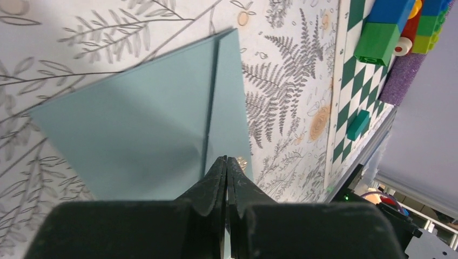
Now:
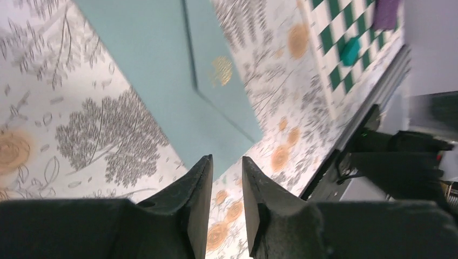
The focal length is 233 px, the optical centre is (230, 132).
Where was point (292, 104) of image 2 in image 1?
[296, 185]
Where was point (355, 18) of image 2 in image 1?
[369, 92]
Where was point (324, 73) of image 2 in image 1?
[331, 148]
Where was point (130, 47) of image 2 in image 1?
[136, 174]
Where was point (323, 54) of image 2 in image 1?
[336, 130]
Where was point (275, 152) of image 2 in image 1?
hidden
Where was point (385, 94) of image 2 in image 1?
[368, 153]
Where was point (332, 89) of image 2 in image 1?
[333, 161]
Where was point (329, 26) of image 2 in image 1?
[349, 103]
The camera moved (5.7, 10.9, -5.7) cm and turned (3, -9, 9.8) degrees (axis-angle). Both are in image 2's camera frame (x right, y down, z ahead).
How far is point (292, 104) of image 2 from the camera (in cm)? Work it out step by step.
Same point in image 1: (296, 185)
Lens distortion: small
Corrected for the turn = (296, 185) rotated by (-3, 9, -9.8) degrees = (349, 185)
Shift in y = 185 − 104 = 81 px
Pixels from centre = 185 − 132 = 53 px
Depth = (focal length × move down − pixels from centre × move ahead) / shift = (233 × 10.9 − 53 × (-5.7)) / 81 = (2539.7 − (-302.1)) / 81 = 2841.8 / 81 = 35.1 cm
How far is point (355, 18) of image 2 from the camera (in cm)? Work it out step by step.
Same point in image 1: (369, 92)
Lens distortion: small
Corrected for the turn = (369, 92) rotated by (-3, 9, -9.8) degrees = (413, 72)
Shift in x = 413 − 355 = 58 px
Pixels from centre = 413 − 230 = 183 px
Depth = (focal length × move right − pixels from centre × move ahead) / shift = (233 × 5.7 − 183 × (-5.7)) / 58 = (1328.1 − (-1043.1)) / 58 = 2371.2 / 58 = 40.9 cm
